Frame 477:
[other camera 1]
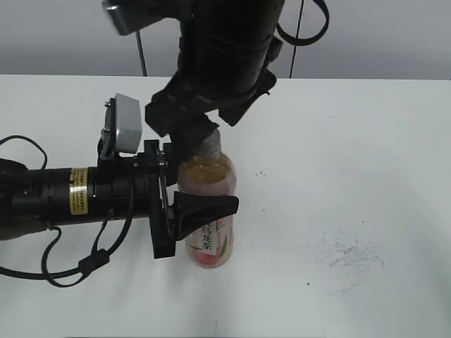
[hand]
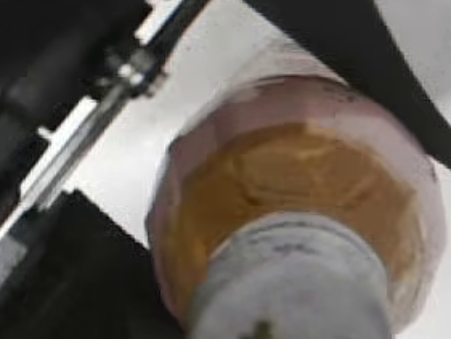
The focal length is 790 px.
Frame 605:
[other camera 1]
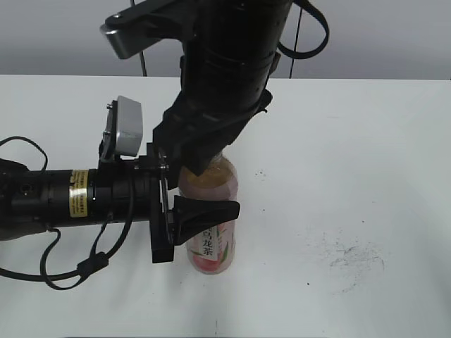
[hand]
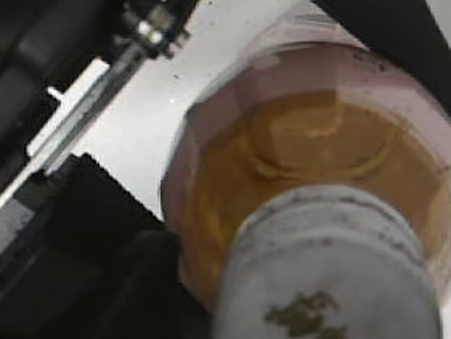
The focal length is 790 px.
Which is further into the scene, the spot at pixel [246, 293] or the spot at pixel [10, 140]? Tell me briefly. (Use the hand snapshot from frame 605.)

The spot at pixel [10, 140].

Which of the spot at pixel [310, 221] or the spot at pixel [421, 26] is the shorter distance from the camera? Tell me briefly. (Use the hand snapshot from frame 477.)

The spot at pixel [310, 221], it seems.

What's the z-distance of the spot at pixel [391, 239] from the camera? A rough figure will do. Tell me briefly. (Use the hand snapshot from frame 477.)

About 15 centimeters from the camera.

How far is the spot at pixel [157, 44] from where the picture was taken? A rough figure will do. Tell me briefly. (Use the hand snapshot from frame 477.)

Roughly 15 centimeters.

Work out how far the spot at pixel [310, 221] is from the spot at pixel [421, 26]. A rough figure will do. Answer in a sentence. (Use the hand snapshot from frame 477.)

My estimate is 21 centimeters.

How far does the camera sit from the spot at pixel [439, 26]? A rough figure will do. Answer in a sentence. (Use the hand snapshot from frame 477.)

It's about 31 centimeters away.

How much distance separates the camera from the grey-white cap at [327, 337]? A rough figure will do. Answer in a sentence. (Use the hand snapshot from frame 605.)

Its depth is about 10 centimeters.

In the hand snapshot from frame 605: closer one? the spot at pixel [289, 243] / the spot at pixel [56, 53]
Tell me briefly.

Should be the spot at pixel [289, 243].

